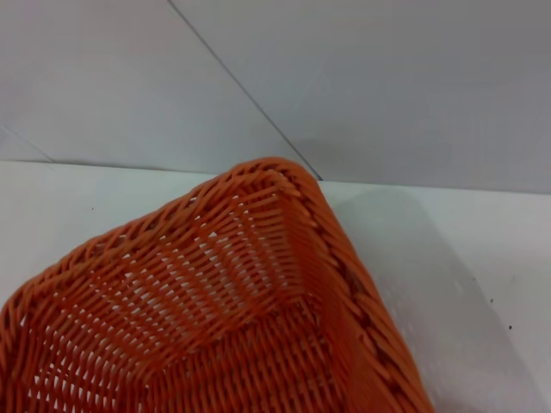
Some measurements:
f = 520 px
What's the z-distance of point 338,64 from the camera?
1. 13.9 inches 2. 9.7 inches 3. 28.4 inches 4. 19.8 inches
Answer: 2
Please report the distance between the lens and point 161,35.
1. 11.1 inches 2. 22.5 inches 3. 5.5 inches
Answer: 1
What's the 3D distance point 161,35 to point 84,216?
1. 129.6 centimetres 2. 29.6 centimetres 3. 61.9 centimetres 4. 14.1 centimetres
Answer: 2
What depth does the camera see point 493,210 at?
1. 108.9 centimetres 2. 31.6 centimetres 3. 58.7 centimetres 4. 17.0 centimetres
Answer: 2
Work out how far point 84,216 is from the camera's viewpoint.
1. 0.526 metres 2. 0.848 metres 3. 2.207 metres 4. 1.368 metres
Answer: 1
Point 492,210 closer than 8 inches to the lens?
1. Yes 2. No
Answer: 2
